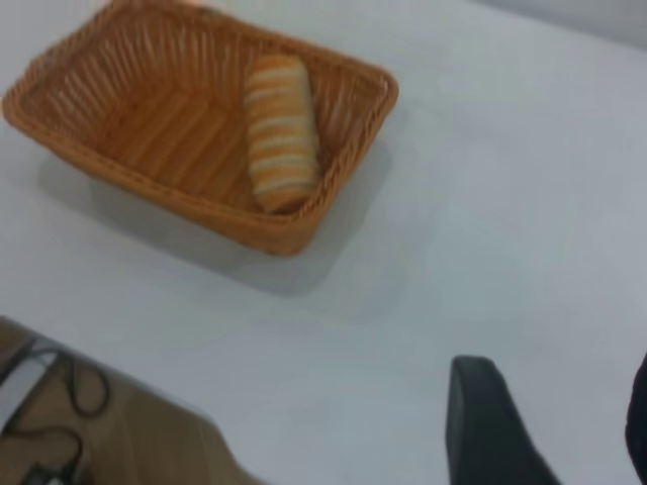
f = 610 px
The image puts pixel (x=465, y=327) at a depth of 49.8 cm.
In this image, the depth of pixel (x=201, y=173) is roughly 57.3 cm.
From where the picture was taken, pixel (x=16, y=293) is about 51.3 cm away.
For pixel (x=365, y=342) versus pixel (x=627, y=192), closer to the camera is pixel (x=365, y=342).
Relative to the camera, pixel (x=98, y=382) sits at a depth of 136.6 cm.
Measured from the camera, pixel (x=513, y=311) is 50.7 cm away.
